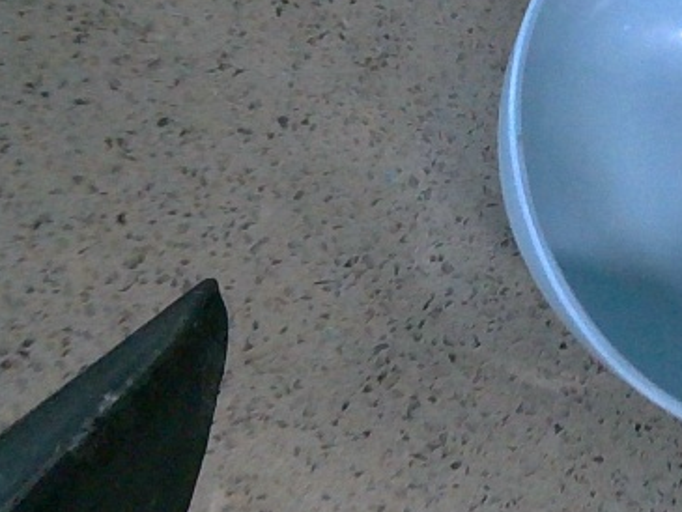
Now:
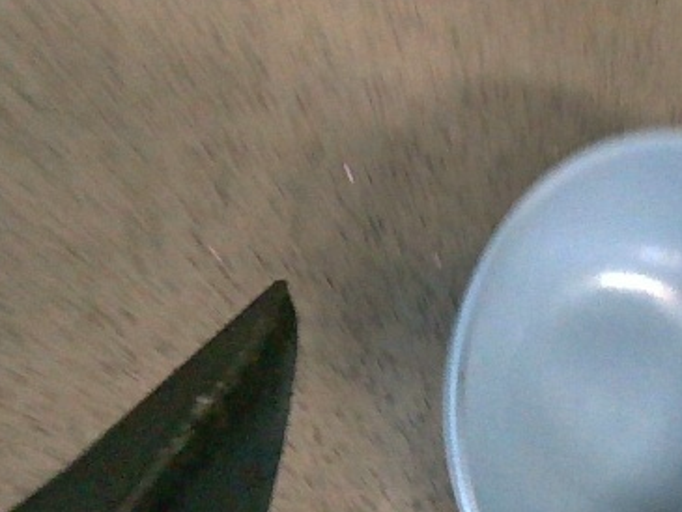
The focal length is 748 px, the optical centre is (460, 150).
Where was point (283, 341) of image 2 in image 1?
on the gripper
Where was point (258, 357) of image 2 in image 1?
on the gripper
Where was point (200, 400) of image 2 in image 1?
on the gripper
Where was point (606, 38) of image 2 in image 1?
out of view
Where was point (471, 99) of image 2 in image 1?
out of view
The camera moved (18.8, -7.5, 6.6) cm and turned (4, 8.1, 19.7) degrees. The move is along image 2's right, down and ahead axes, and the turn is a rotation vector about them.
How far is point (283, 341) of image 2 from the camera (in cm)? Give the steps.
Same point in image 1: it moves with the camera, so can't triangulate
Estimated depth ≈ 9.4 cm
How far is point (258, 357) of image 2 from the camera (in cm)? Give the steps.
Same point in image 1: it moves with the camera, so can't triangulate
Estimated depth ≈ 8.4 cm
